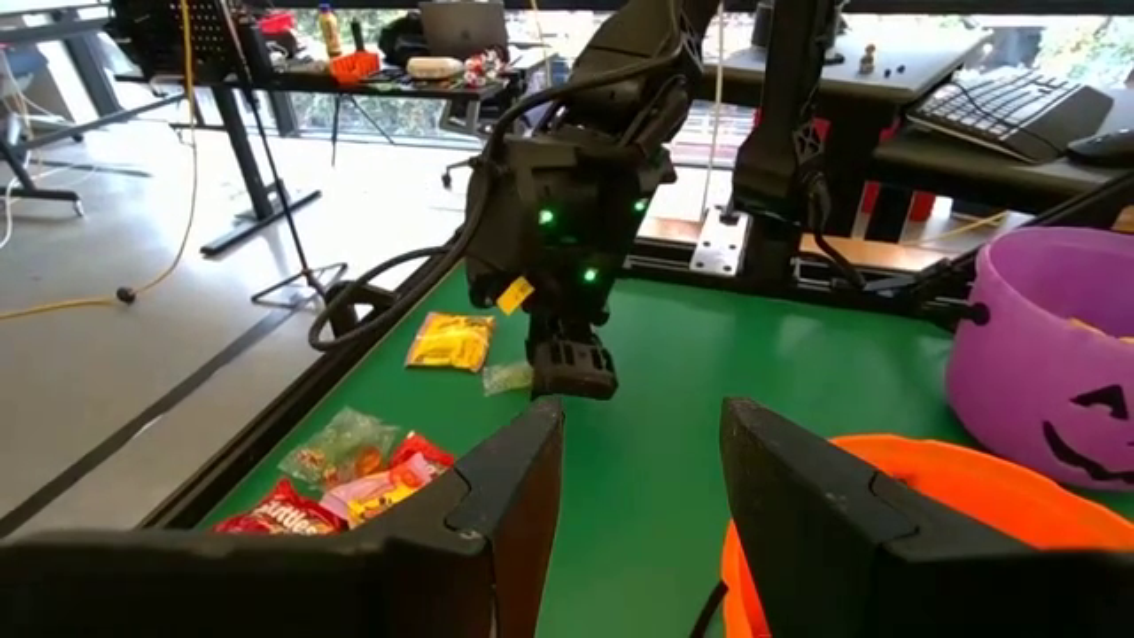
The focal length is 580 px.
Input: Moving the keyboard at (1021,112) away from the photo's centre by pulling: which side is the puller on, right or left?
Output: right
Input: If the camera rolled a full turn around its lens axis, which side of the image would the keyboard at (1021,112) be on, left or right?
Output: right
